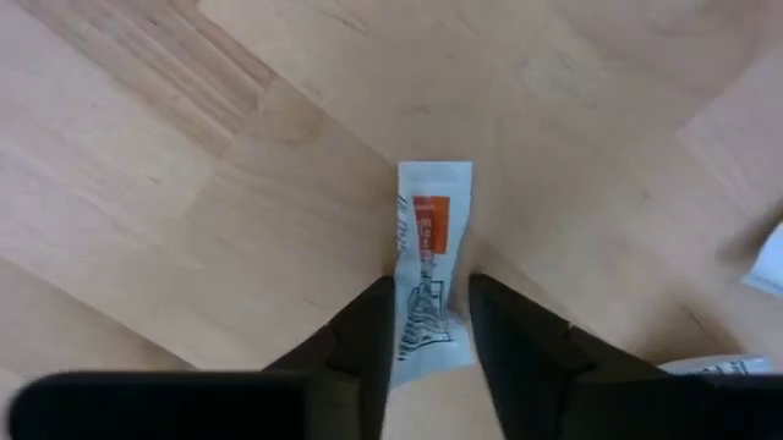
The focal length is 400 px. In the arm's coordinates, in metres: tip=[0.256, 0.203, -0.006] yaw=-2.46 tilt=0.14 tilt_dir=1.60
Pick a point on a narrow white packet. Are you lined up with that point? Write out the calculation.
Narrow white packet: at (436, 232)
Where the gripper would land: (431, 289)
Error right in the image: about 0.000 m
Error up in the image: about 0.019 m
Image right, in the arm's axes = (cos(yaw), sin(yaw)) = (cos(-2.46), sin(-2.46)) = (-0.777, -0.630)
Image up, in the arm's axes = (-sin(yaw), cos(yaw)) = (0.630, -0.777)
Move = error right * image right + error up * image up = 0.000 * (-0.777, -0.630) + 0.019 * (0.630, -0.777) = (0.012, -0.015) m
Target = tip + move = (0.256, 0.203) + (0.012, -0.015) = (0.268, 0.188) m
Distance to move = sqrt(0.012^2 + (-0.015)^2) = 0.019 m
Lined up (within 0.02 m)? 0.019 < 0.02, so yes
